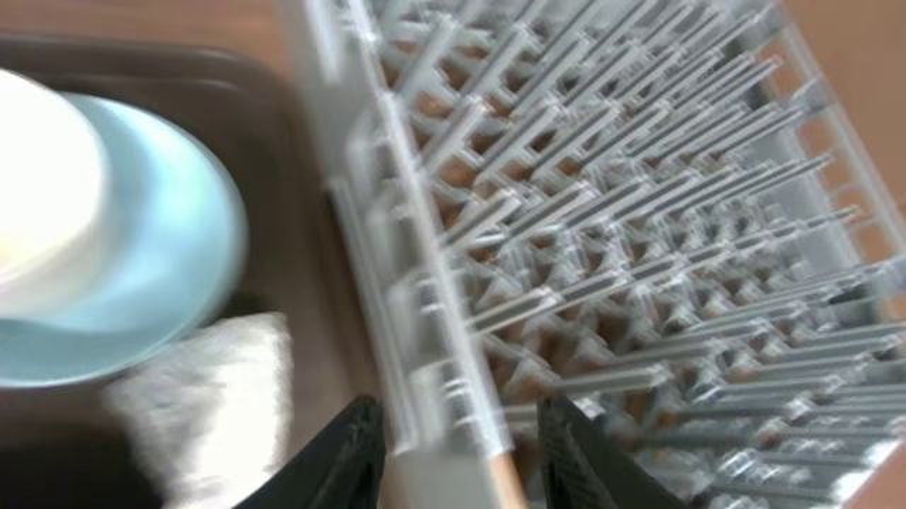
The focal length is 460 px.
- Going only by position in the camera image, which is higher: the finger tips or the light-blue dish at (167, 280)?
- The light-blue dish at (167, 280) is higher in the camera image.
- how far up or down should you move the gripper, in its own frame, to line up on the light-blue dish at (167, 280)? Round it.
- It's 3 centimeters down in the gripper's frame.
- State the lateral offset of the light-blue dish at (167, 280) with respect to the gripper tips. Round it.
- That's 13 centimeters left.
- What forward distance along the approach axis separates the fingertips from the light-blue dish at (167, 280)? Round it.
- Roughly 11 centimeters ahead of the tips.
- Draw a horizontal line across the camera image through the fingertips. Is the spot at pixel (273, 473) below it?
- Yes.
